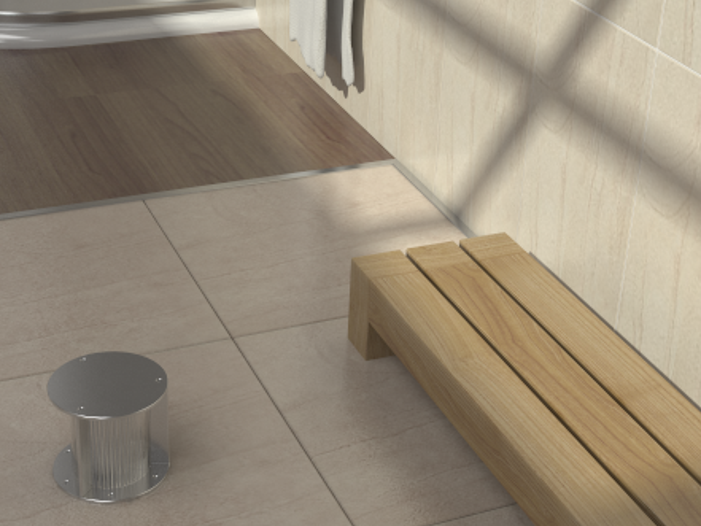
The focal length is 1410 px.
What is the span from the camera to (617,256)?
6.72 ft

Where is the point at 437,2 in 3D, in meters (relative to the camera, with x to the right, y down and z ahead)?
(0.15, -0.46, 2.46)

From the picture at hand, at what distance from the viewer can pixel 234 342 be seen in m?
2.14

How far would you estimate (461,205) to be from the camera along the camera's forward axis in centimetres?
250

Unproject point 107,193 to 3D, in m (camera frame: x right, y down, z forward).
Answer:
(-0.44, -0.13, 2.55)

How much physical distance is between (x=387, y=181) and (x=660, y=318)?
798 millimetres

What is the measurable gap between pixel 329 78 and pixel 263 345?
1009 mm

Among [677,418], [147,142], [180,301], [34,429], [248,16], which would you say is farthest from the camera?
[248,16]

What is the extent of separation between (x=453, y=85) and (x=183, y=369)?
0.74 m

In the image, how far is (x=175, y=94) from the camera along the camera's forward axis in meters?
2.97

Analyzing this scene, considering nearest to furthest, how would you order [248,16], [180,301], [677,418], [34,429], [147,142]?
[677,418] → [34,429] → [180,301] → [147,142] → [248,16]

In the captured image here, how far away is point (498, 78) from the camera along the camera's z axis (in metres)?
2.30

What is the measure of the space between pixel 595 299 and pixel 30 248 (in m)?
0.94

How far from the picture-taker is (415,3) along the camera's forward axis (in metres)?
2.54

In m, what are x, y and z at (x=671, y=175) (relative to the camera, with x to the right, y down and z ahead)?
(0.43, -0.12, 1.89)

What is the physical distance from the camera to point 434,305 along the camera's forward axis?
197cm

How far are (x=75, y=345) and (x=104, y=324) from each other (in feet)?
0.23

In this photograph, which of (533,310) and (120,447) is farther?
(533,310)

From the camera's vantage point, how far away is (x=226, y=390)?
2.02m

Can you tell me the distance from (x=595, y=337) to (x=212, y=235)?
2.56 ft

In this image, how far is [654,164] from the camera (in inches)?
75.8

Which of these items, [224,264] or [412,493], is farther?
[224,264]

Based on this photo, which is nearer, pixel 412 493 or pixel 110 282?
pixel 412 493
